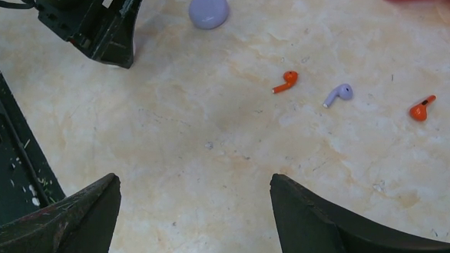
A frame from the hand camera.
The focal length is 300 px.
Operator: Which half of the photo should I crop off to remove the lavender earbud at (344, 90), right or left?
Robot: right
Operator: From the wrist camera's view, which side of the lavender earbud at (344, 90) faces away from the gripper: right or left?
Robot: right
